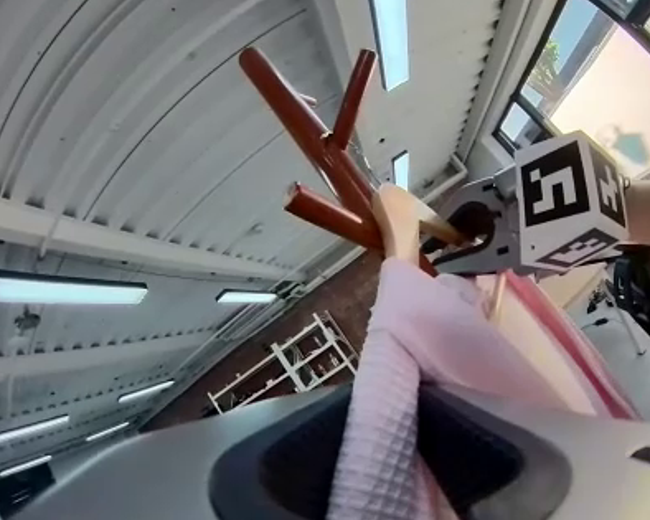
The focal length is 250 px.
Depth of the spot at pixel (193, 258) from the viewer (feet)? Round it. Close to 8 ft.
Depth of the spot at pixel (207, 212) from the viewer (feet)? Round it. Close to 7 ft.
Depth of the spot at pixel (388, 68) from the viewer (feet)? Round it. Close to 4 ft.
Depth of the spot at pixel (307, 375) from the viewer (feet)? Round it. Close to 14 ft.
